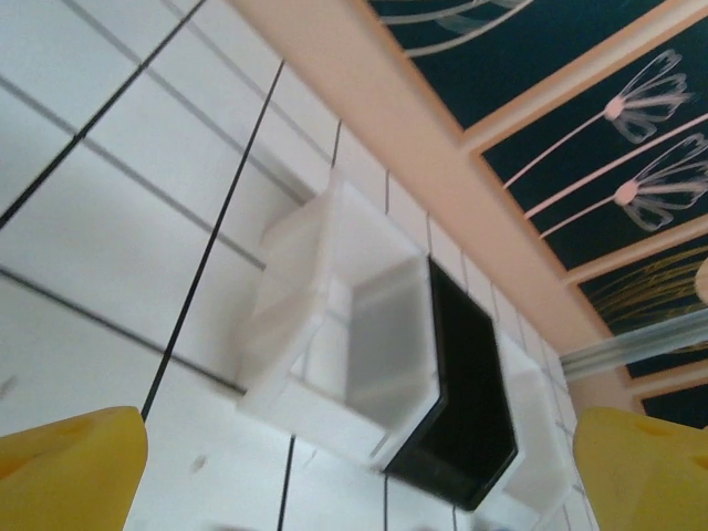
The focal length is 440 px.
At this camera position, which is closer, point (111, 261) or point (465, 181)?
point (111, 261)

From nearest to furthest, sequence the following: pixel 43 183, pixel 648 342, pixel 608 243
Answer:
pixel 43 183 → pixel 608 243 → pixel 648 342

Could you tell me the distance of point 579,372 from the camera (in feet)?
3.075

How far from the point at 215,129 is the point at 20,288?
208 millimetres

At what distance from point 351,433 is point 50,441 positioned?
222 millimetres

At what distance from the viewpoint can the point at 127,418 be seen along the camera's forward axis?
0.288ft

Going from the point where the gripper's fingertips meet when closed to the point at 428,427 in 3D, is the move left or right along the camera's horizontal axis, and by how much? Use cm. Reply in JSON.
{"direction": "right", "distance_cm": 5.1}

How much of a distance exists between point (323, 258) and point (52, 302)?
0.141 m

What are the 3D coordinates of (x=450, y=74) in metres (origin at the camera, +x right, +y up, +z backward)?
(0.120, 0.234, -0.527)

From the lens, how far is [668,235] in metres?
0.696

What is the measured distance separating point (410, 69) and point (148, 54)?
0.305 m

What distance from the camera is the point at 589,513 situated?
2.171 ft

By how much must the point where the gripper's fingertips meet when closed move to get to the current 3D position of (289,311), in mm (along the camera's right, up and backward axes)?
(-38, 9, -160)

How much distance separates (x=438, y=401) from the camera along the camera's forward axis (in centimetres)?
29.8

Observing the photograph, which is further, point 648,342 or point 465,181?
point 648,342

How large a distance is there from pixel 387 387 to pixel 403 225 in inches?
11.77

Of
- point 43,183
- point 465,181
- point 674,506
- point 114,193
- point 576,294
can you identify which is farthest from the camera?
point 576,294

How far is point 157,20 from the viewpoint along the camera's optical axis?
364mm

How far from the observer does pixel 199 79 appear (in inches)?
14.76

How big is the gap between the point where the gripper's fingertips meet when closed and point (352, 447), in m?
0.204

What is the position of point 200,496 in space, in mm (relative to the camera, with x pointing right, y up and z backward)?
(-78, -118, -225)

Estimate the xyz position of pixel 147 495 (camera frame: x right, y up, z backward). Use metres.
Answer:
(-0.097, -0.108, -0.206)

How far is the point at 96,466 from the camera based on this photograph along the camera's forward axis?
7.8 centimetres

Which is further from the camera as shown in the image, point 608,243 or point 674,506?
point 608,243

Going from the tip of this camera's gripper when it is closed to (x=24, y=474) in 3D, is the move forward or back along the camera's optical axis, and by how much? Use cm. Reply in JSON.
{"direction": "back", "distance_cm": 2.9}

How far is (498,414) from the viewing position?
384 mm

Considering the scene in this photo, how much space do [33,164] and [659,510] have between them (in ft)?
0.944
